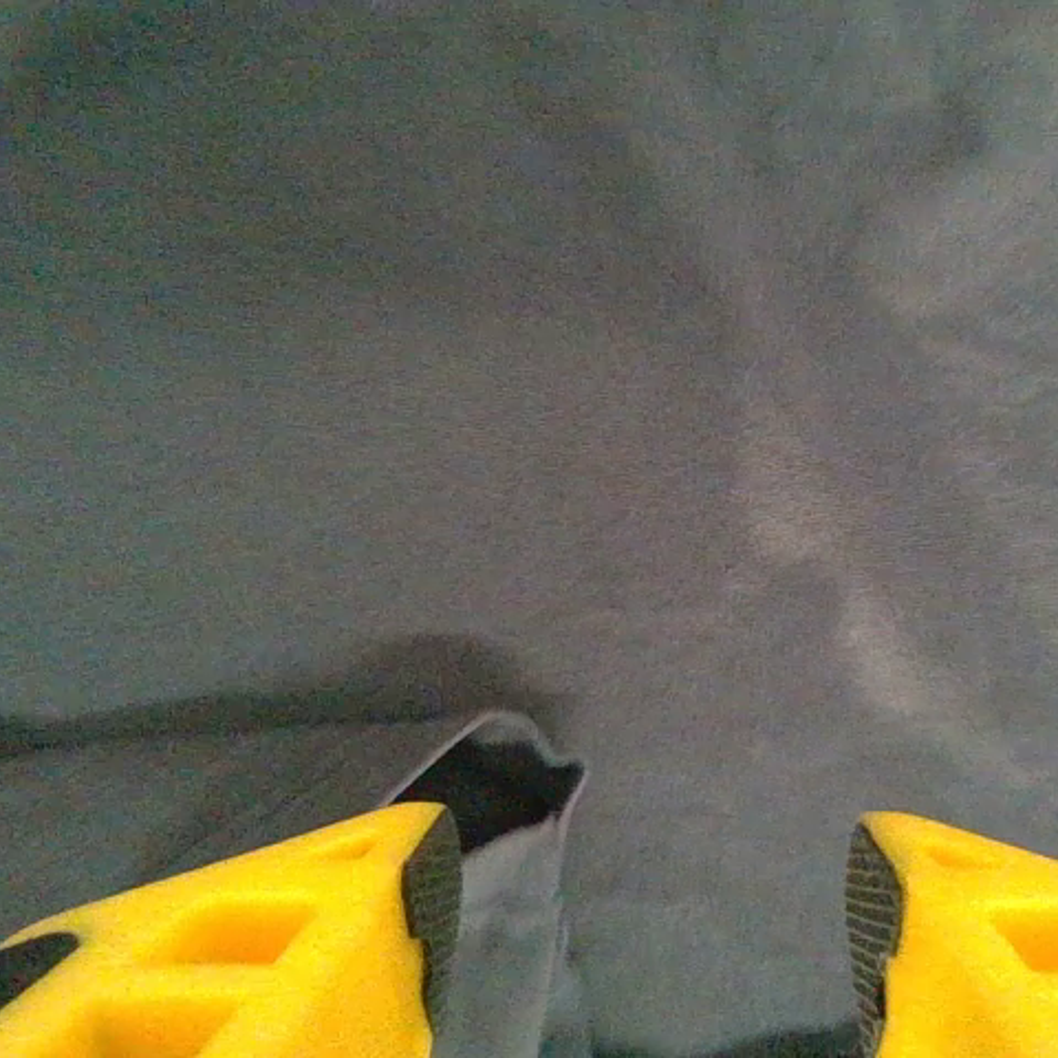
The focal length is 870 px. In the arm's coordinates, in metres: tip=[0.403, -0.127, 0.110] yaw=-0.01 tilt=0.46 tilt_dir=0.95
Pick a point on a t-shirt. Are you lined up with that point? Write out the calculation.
T-shirt: pixel (497, 783)
Where the gripper would land: (529, 659)
Offset right in the picture: about -0.009 m
Offset up in the picture: about -0.023 m
Picture right, in the arm's axes = (cos(yaw), sin(yaw)) = (cos(-0.01), sin(-0.01)) = (1.000, -0.010)
Picture up, in the arm's axes = (-sin(yaw), cos(yaw)) = (0.010, 1.000)
Move = offset right * picture right + offset up * picture up = -0.009 * (1.000, -0.010) + (-0.023) * (0.010, 1.000) = (-0.009, -0.023) m
Goal = tip + move = (0.403, -0.127) + (-0.009, -0.023) = (0.394, -0.150) m
Length of the move = sqrt((-0.009)^2 + (-0.023)^2) = 0.025 m
Lined up (within 0.02 m)? 0.025 >= 0.02, so no
